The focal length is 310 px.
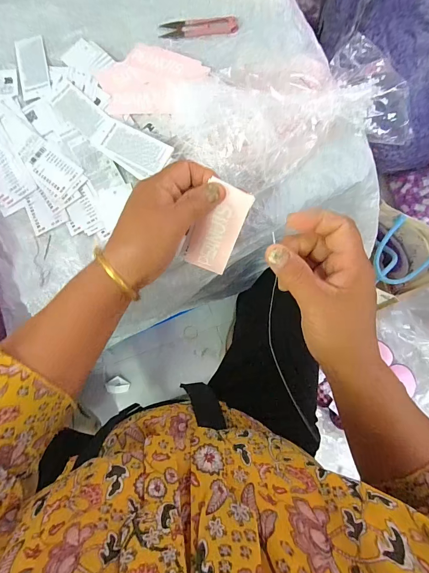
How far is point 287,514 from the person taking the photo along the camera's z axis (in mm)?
204

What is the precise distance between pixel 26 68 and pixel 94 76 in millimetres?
94

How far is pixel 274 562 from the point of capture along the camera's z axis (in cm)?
17.5

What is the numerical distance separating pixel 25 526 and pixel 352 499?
215mm

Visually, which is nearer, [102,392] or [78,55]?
[78,55]

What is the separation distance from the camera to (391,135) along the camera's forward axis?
1.265 feet

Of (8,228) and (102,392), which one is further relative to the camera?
(102,392)

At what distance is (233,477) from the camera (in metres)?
0.234

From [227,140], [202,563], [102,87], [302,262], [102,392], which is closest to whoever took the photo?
[202,563]

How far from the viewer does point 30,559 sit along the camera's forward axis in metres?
0.178

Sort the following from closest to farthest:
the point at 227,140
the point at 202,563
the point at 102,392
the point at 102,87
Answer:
the point at 202,563 < the point at 227,140 < the point at 102,87 < the point at 102,392

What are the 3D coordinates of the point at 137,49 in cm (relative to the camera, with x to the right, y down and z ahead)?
(-10.1, -31.0, 40.8)

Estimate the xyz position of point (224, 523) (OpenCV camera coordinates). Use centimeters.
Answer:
(0.6, 14.7, 19.3)

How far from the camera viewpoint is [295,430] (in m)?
0.481

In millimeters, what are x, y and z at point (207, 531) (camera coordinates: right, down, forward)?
(-4, 147, 187)

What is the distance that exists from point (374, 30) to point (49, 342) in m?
0.869

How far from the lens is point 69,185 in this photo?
0.376 metres

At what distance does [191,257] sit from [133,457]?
19.4 centimetres

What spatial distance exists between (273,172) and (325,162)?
69mm

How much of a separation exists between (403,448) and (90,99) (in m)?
0.509

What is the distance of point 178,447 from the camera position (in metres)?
0.270

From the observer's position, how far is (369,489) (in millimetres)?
209

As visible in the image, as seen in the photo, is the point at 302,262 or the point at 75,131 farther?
the point at 75,131
